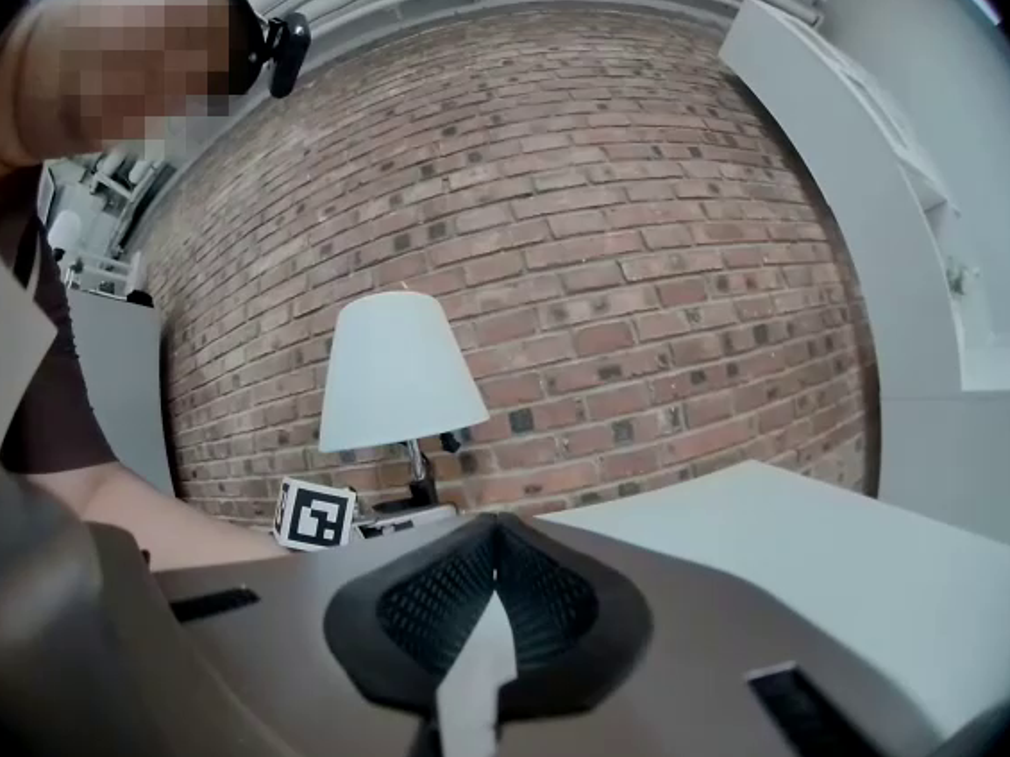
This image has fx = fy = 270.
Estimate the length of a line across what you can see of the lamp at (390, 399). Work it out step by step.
True size: about 18.6 cm
Endpoints: (324, 392), (486, 411)
Size in pixels = sqrt((486 - 324)^2 + (411 - 392)^2) = 163 px
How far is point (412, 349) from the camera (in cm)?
28.0
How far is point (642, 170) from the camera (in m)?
0.472
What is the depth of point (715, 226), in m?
0.449
